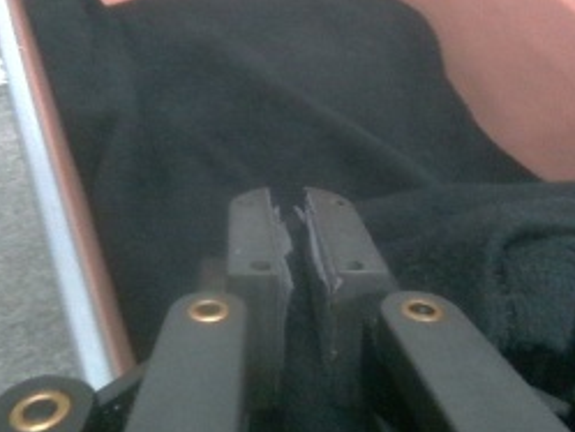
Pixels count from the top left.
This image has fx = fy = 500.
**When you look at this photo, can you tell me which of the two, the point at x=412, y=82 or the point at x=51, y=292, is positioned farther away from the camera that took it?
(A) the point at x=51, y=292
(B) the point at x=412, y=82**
A

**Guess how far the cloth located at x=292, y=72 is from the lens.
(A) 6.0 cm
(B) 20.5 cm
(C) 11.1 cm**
B

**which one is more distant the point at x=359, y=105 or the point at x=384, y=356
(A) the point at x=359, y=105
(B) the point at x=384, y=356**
A

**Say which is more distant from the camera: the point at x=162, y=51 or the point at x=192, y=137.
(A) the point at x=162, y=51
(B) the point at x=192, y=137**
A

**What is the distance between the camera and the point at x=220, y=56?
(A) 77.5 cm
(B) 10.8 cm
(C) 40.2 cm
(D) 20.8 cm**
D

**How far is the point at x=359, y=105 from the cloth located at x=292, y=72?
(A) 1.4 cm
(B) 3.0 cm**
B

